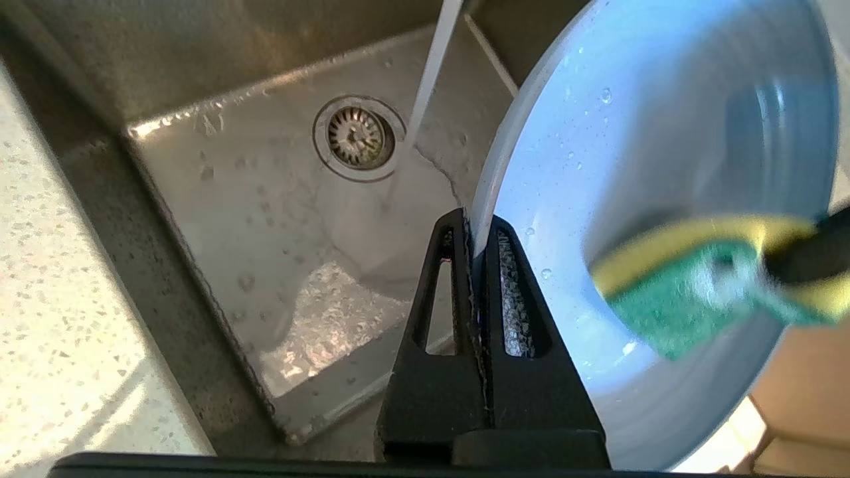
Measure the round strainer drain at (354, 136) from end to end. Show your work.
True size ~ 10.2 cm
Edges: (314, 124), (393, 149)
Size in pixels = sqrt((393 - 314)**2 + (149 - 124)**2) = 83 px
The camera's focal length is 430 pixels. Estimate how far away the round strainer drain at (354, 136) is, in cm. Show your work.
Distance = focal length * true size / size in pixels = 430 * 10.2 / 83 = 52.8 cm
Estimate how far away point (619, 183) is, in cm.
19.0
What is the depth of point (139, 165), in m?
0.452
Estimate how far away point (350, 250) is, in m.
0.499
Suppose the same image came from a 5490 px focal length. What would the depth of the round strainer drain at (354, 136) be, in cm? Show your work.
Distance = focal length * true size / size in pixels = 5490 * 10.2 / 83 = 674.7 cm
